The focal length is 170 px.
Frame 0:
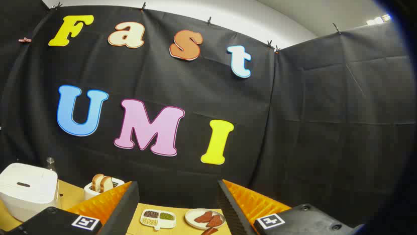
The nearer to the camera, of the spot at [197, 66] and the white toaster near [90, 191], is the white toaster near [90, 191].
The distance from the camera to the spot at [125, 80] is 82.3 centimetres.
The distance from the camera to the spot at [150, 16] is 91.7 centimetres.
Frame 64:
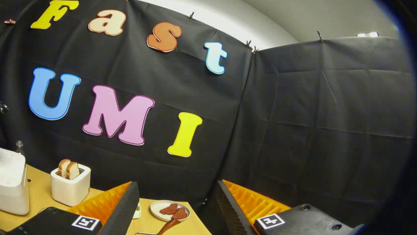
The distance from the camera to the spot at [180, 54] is 100.1 centimetres.
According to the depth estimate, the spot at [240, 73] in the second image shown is 128.5 centimetres from the camera.
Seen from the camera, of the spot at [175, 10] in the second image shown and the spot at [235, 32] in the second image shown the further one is the spot at [235, 32] in the second image shown.
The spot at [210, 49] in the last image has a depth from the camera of 113.8 centimetres.
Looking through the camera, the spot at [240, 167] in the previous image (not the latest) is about 101.6 centimetres away.
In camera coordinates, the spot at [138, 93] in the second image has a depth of 83.6 centimetres.
